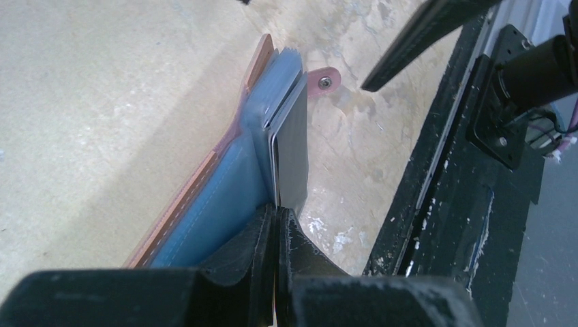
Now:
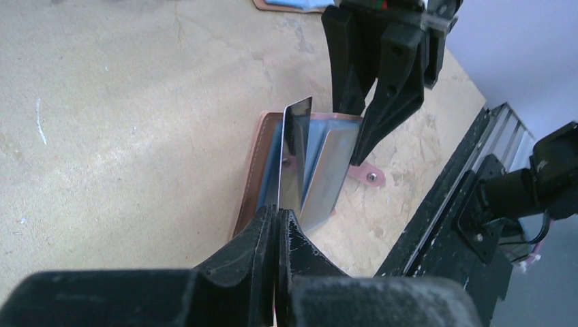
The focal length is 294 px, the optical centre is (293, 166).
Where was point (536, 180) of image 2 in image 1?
[575, 50]
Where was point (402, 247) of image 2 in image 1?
[410, 179]
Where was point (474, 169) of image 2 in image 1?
[487, 53]
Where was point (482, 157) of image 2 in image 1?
[496, 32]
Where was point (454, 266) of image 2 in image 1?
[476, 183]
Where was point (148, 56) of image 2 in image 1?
out of view
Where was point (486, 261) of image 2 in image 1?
[513, 166]
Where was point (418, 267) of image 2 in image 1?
[433, 200]
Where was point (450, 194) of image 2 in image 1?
[460, 95]
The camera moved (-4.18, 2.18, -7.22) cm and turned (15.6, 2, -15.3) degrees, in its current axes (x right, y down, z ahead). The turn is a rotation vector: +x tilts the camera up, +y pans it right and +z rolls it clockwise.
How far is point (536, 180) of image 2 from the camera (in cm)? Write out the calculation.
Same point in image 1: (575, 50)
Lens distortion: small
Corrected for the turn = (575, 50) rotated by (-15.6, -2, 15.3) degrees = (556, 207)
Parallax in y = 207 - 180 = 27 px
Pixels from centre = 207 - 166 = 41 px
Depth = (focal length * move down - pixels from centre * move ahead) / parallax = (294 * 2.18 - 41 * (-7.22)) / 27 = (640.92 - (-296.02)) / 27 = 936.94 / 27 = 34.7 cm
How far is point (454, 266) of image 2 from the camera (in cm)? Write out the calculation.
Same point in image 1: (476, 183)
Lens distortion: small
Corrected for the turn = (476, 183) rotated by (-15.6, -2, 15.3) degrees = (453, 315)
Parallax in y = 315 - 266 = 49 px
Pixels from centre = 315 - 166 = 149 px
Depth = (focal length * move down - pixels from centre * move ahead) / parallax = (294 * 2.18 - 149 * (-7.22)) / 49 = (640.92 - (-1075.78)) / 49 = 1716.7 / 49 = 35.0 cm
